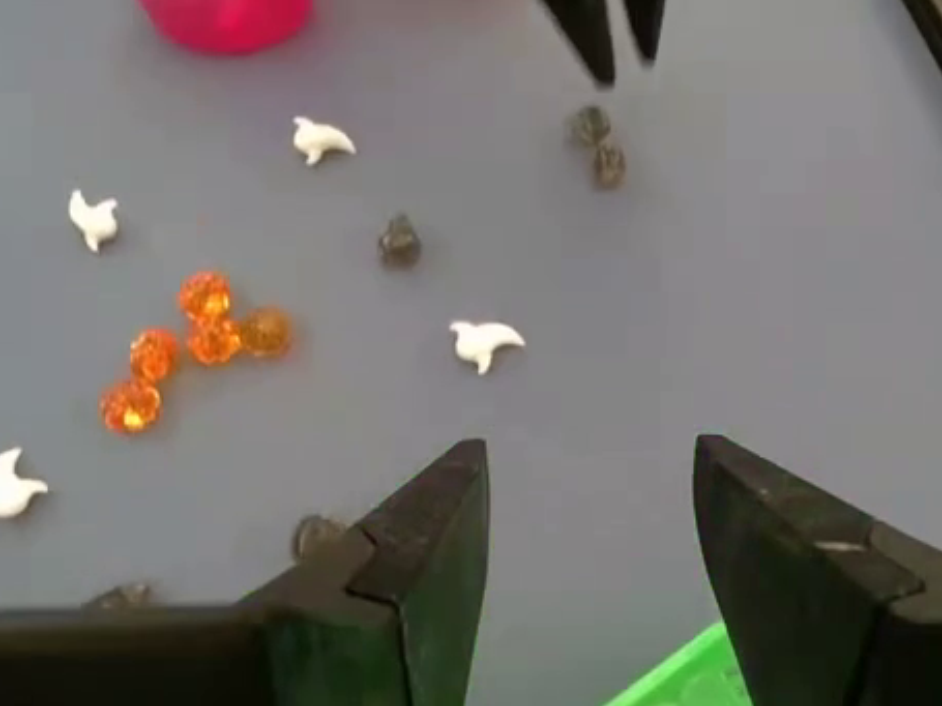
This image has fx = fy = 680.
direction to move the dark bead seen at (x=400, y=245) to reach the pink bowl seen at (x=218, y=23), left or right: left
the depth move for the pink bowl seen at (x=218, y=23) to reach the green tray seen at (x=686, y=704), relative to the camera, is closer
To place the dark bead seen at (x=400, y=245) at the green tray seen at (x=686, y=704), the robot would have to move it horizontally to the right in the image.
